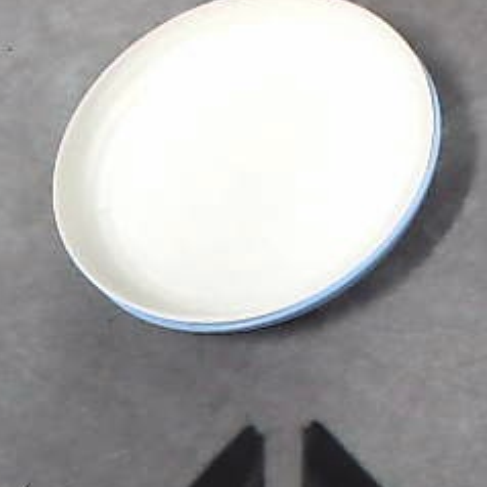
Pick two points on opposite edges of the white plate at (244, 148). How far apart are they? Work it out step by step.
Real span ≈ 19.9 cm
Opposite edges: (90, 282), (403, 38)
Apparent span = √((403 - 90)² + (282 - 38)²) = 397 px
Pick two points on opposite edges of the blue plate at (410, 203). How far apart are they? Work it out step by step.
Real span ≈ 19.9 cm
Opposite edges: (88, 279), (405, 41)
Apparent span = √((405 - 88)² + (279 - 41)²) = 396 px
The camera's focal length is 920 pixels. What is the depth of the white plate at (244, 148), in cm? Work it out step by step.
Depth = focal length × real span / apparent span = 920 × 19.9 / 397 = 46.1 cm
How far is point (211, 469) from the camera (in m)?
0.107
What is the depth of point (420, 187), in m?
0.421
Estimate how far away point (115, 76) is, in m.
0.532
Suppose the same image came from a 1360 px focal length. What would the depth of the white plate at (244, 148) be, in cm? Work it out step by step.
Depth = focal length × real span / apparent span = 1360 × 19.9 / 397 = 68.2 cm
